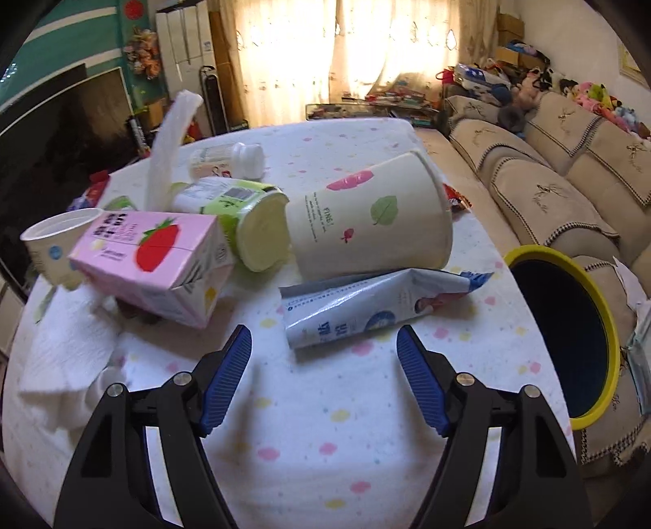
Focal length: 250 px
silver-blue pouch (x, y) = (366, 309)
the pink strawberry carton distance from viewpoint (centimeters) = 10.0
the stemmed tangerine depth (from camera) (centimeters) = stemmed tangerine not visible
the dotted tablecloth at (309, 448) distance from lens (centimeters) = 9.8
